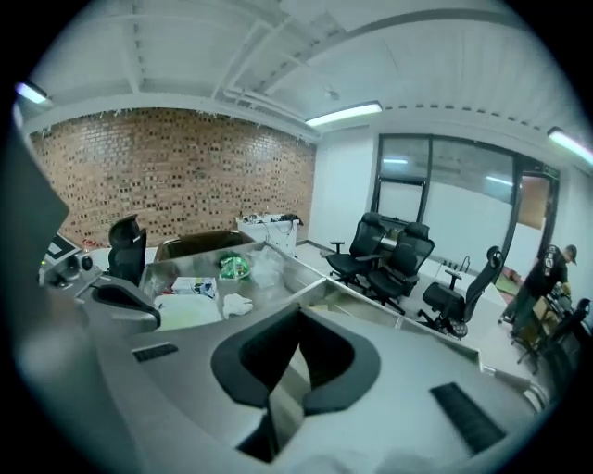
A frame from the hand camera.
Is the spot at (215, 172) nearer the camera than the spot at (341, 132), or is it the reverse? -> spot at (215, 172)
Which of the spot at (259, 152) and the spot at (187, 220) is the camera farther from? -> spot at (259, 152)
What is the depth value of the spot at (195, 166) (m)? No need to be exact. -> 1.5
